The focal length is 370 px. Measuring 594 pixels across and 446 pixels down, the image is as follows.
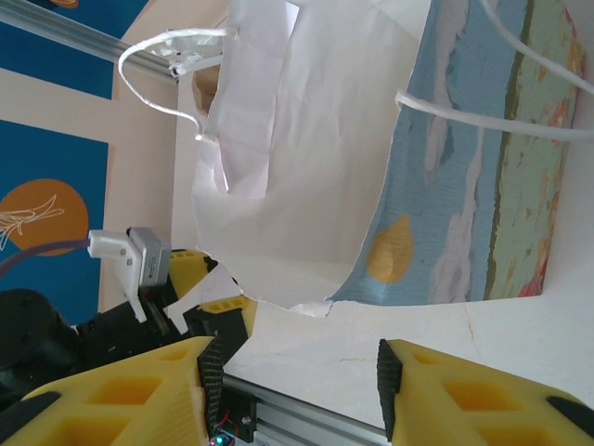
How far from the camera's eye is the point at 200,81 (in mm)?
609

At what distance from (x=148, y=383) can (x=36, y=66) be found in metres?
0.950

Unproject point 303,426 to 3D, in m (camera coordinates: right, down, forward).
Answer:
(0.012, 0.278, 0.495)

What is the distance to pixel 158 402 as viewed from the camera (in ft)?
0.198

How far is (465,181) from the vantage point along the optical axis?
18.4cm

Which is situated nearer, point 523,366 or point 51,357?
point 51,357

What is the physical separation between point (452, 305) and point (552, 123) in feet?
0.615

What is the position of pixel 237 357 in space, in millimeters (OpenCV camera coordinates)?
(-99, 229, 621)

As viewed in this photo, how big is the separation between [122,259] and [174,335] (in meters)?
0.078

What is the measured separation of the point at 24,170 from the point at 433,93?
0.848 meters

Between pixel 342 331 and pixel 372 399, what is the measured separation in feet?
0.274

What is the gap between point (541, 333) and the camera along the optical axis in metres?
0.305

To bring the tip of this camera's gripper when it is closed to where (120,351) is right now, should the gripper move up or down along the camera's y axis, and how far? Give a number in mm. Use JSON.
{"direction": "down", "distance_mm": 72}

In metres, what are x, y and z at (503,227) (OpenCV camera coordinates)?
(0.132, 0.003, 0.230)

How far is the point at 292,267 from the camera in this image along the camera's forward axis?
0.237m

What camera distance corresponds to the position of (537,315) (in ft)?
1.013

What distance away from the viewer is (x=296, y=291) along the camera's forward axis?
6.62 inches

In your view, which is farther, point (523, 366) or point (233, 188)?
point (523, 366)

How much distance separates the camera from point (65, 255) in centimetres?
76.8

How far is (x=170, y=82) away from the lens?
38.82 inches

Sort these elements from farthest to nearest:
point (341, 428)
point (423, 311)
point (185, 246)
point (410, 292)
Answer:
point (185, 246), point (341, 428), point (423, 311), point (410, 292)

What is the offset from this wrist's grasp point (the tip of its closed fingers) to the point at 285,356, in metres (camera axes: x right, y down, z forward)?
(-0.016, 0.161, 0.439)

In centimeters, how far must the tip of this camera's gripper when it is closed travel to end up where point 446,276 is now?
12.1

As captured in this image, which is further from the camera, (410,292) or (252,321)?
(252,321)

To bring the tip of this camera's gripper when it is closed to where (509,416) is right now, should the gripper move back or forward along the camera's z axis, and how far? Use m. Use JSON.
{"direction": "back", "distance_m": 0.037}

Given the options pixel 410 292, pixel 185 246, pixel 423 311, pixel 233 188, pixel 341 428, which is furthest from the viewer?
pixel 185 246

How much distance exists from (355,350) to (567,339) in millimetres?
219
